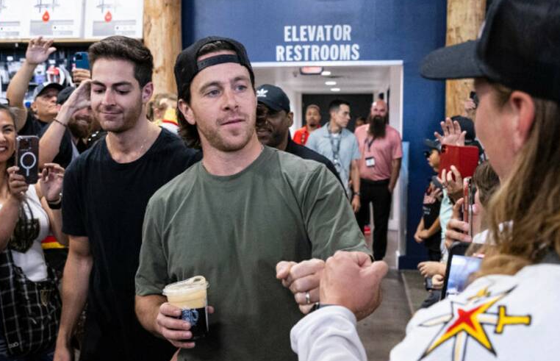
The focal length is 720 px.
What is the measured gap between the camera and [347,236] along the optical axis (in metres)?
1.83

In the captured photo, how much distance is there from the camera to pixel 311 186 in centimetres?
192

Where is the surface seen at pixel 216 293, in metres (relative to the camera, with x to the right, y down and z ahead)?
(-0.17, 0.30, 1.88)

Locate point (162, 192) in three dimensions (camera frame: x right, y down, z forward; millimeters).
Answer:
(-340, 34, 2088)

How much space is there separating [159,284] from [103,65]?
0.96m

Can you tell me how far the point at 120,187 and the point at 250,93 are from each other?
2.21 feet

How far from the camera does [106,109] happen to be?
8.27 feet

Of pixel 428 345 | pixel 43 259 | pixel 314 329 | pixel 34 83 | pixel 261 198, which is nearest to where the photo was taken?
pixel 428 345

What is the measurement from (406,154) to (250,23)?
81.3 inches

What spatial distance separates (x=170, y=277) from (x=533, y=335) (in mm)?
1369

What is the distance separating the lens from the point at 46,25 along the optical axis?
22.6 feet

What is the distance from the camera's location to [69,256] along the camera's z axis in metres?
2.66

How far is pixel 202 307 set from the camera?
178 cm

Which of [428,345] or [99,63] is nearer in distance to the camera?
[428,345]

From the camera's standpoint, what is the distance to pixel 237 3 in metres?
7.32

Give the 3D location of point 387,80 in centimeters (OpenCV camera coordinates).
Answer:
(161, -149, 1089)

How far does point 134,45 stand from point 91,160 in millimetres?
463

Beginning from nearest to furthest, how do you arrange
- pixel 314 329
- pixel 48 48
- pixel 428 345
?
pixel 428 345
pixel 314 329
pixel 48 48

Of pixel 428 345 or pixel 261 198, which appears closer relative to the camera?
pixel 428 345

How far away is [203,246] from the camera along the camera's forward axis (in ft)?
6.24

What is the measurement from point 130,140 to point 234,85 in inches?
25.6

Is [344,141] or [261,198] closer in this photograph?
[261,198]

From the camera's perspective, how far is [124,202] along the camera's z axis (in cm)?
247
